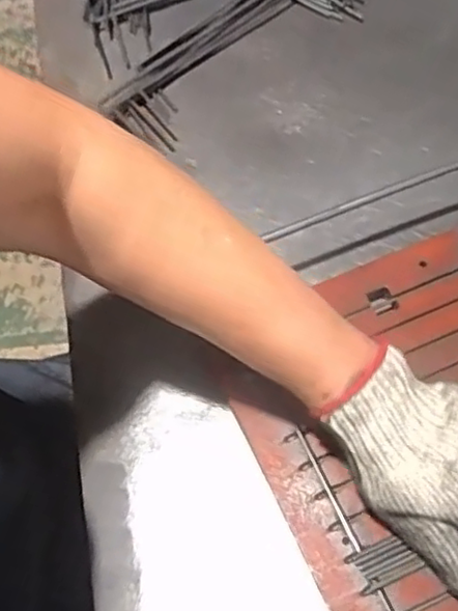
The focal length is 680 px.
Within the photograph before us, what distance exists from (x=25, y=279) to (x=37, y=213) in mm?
1082

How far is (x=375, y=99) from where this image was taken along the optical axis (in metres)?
0.577

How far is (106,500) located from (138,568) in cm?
4.7

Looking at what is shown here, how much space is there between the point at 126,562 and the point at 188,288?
0.172m

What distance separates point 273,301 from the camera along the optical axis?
0.350 metres

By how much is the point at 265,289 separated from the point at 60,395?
0.301 metres

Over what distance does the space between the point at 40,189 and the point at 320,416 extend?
6.93 inches

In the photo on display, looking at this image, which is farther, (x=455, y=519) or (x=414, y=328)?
(x=414, y=328)

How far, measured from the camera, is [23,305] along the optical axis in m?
1.325

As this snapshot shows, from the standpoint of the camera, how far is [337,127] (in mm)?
559

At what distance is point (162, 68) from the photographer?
0.585 meters

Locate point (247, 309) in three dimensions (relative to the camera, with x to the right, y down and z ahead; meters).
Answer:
(0.010, 0.004, 0.346)

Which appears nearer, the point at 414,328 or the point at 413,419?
the point at 413,419

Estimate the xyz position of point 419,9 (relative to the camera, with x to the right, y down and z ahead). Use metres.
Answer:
(0.164, -0.245, 0.624)

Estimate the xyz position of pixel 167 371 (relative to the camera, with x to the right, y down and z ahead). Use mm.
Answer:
(-40, 46, 451)

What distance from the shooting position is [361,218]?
0.511 meters

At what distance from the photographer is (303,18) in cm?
62.2

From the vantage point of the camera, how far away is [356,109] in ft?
1.866

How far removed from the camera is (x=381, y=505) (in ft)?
1.171

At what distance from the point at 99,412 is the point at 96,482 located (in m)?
0.049
